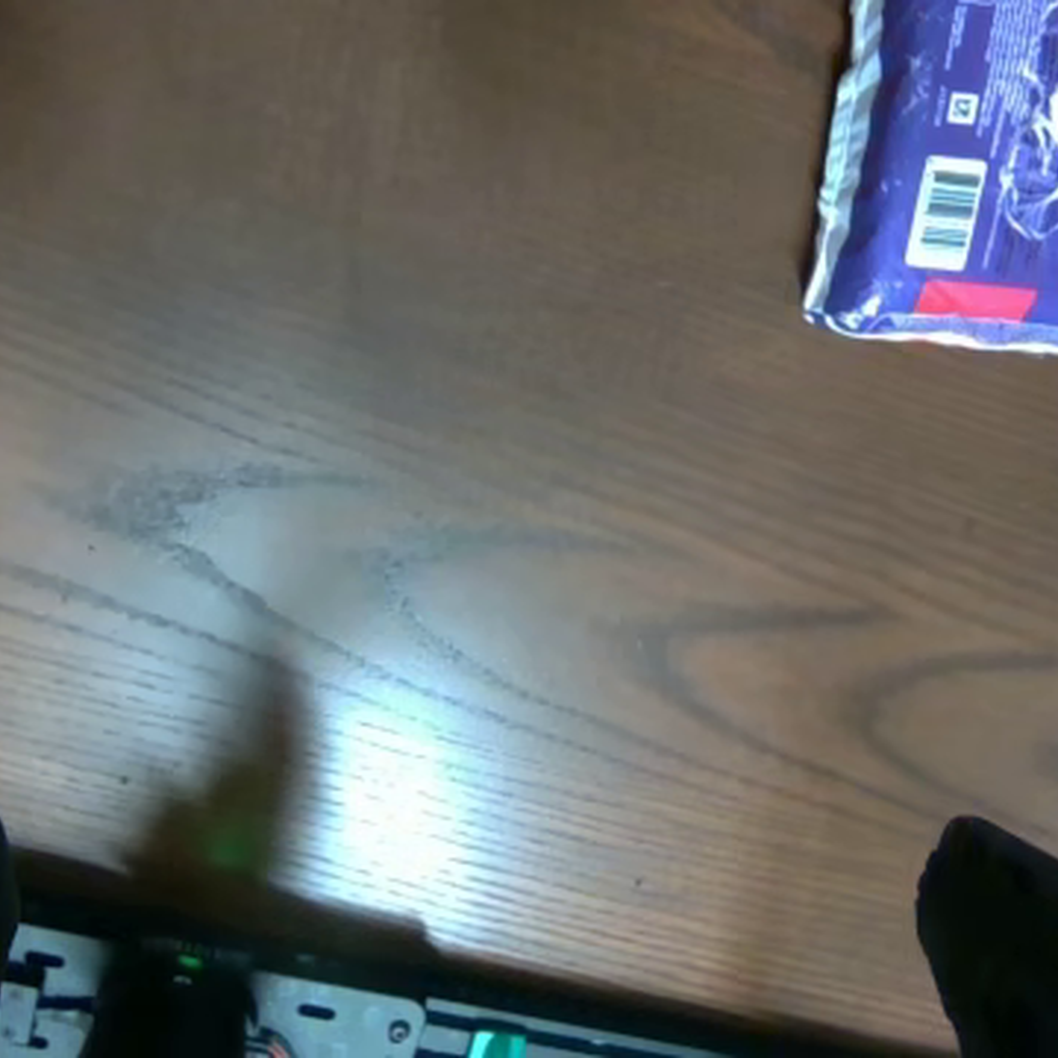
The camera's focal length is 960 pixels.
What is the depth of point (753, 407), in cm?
36.5
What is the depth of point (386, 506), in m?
0.364
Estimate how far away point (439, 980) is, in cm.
40.7
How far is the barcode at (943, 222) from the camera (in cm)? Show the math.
Physical size ~ 3.3 cm
Edges: (934, 268), (958, 159)
Apparent size = sqrt((958 - 934)**2 + (268 - 159)**2) = 112 px
Distance = focal length * physical size / apparent size = 960 * 3.3 / 112 = 28.3 cm
